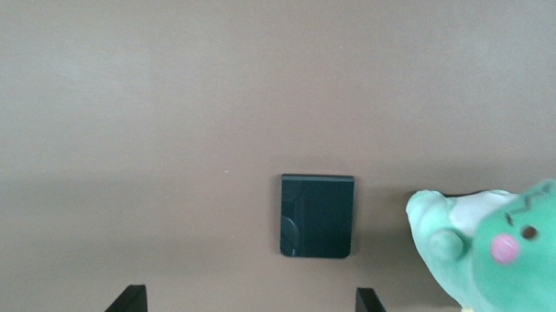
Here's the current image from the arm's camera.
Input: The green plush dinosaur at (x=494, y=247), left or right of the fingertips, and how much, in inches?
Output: right by 6
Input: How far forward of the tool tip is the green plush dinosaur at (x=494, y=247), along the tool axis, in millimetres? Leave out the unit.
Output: 58
